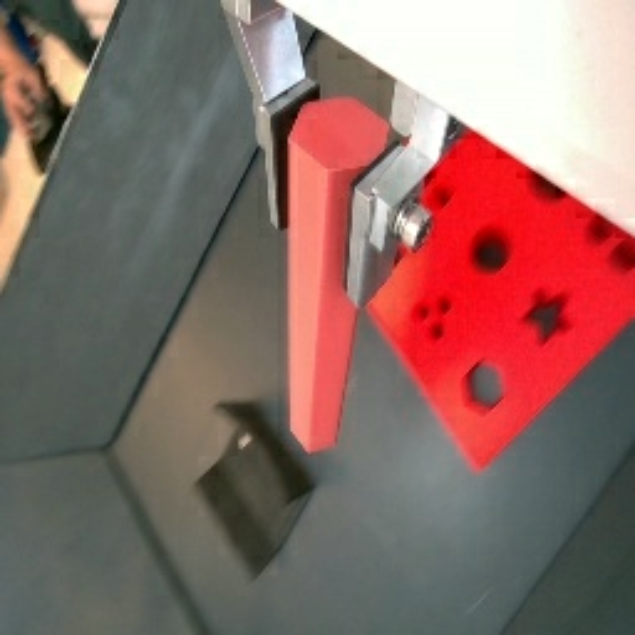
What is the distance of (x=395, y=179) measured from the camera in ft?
0.357

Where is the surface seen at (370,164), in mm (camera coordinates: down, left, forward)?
(-34, -18, 115)

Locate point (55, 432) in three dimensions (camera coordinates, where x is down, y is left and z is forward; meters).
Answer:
(0.135, 0.396, 0.596)

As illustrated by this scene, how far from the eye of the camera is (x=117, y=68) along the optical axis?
0.491m

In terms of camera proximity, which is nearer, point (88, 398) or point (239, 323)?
point (239, 323)

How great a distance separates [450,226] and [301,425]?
0.245 metres

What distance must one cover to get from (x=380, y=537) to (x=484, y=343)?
19.8 centimetres

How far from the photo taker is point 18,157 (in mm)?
2223

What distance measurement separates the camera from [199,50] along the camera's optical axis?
1.650 feet

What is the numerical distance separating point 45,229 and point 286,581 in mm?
473

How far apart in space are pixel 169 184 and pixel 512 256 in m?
0.432

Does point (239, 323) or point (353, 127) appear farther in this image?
point (239, 323)

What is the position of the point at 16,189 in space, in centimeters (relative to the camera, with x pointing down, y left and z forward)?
(-55.2, 169.4, 220.6)

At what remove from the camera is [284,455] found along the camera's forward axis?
1.531ft

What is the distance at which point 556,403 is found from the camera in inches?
14.55

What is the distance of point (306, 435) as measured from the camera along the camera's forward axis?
214 mm

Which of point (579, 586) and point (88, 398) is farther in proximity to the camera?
point (88, 398)

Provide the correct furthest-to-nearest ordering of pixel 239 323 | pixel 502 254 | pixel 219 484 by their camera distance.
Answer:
pixel 239 323
pixel 219 484
pixel 502 254

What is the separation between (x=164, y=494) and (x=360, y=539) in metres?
0.299

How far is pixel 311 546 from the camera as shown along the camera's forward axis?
46.2 centimetres

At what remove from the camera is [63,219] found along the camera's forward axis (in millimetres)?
524

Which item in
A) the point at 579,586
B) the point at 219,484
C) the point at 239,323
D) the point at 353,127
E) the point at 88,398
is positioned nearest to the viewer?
the point at 353,127

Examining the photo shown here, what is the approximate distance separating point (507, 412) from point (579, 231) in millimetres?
133
